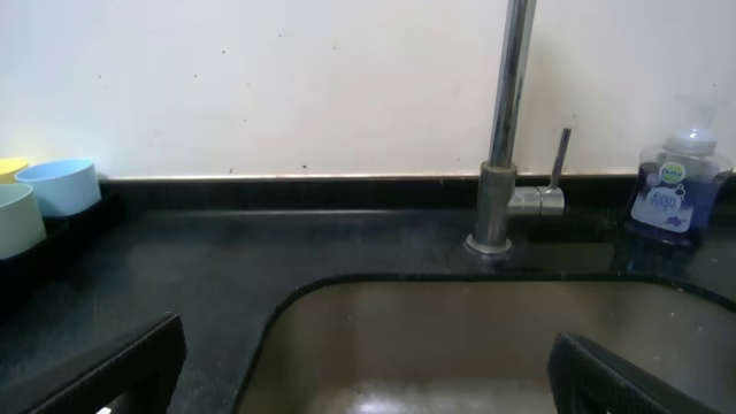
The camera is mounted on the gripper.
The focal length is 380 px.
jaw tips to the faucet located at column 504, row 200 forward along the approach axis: 0.300m
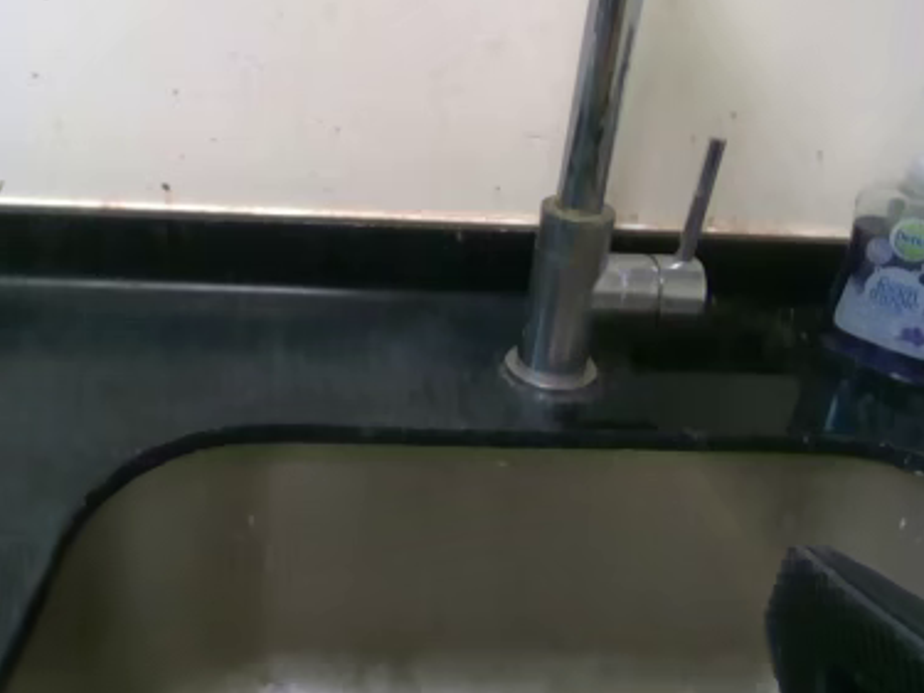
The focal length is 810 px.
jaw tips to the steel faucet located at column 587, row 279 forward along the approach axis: 0.307m
